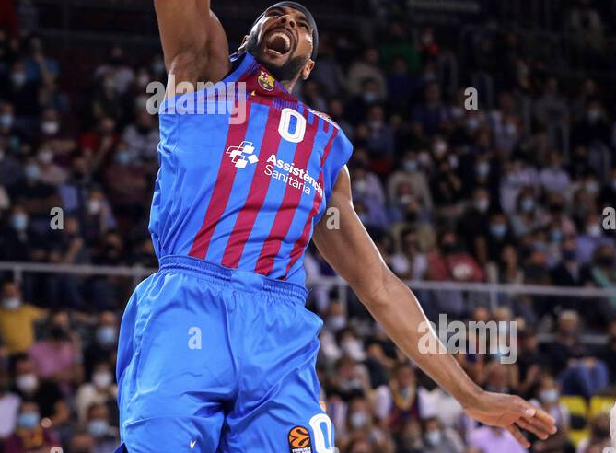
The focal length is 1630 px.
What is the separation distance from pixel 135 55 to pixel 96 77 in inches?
62.6

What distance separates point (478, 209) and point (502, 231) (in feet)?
0.97

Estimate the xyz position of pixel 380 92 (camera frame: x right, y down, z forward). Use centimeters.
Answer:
(73, -134, 1631)

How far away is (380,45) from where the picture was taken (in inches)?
693

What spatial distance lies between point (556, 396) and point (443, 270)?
182cm

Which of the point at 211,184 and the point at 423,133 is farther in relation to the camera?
the point at 423,133

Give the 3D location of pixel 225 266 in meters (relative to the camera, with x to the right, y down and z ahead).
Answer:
(-0.24, 0.12, 4.75)

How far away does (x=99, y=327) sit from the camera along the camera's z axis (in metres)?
12.0

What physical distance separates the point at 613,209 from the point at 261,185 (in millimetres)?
11673

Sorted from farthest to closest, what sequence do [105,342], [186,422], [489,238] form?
[489,238] → [105,342] → [186,422]

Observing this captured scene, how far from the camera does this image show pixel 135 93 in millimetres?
15047

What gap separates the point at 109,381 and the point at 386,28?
25.0 ft

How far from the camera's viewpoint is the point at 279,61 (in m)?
4.96

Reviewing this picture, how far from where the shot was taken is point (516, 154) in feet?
54.3

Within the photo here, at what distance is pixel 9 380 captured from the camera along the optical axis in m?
11.3

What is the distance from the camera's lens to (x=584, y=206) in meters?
16.1

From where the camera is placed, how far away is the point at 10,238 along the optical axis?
12511mm

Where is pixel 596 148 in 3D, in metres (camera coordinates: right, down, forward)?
(3.00, -0.82, 17.21)

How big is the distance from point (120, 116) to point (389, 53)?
358cm

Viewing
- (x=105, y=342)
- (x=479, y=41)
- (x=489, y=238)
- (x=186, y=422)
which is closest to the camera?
(x=186, y=422)

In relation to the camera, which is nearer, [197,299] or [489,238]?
[197,299]

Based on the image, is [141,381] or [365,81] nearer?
[141,381]

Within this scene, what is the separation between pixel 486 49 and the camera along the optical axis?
18038mm
